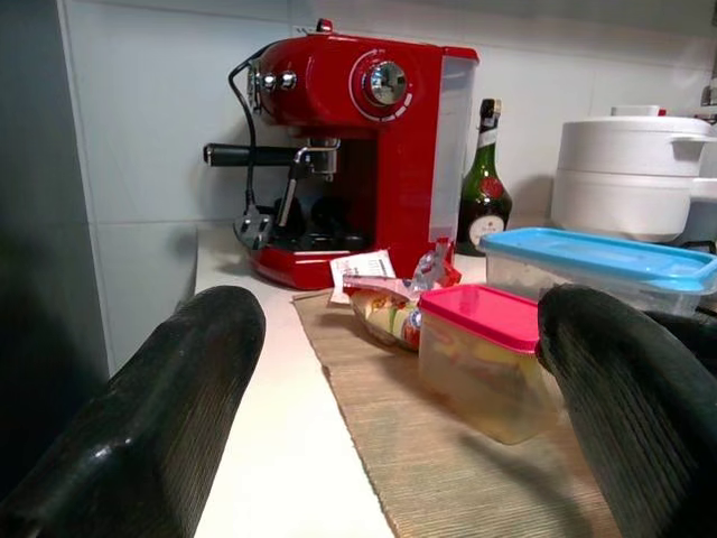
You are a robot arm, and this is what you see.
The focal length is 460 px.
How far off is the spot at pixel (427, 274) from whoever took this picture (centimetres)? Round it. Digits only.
41
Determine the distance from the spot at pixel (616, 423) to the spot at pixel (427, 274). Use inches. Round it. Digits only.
13
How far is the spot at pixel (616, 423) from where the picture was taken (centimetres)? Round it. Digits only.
7
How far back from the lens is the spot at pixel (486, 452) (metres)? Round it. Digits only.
0.26
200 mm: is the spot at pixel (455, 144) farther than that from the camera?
Yes
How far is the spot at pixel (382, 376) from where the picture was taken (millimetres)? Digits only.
334
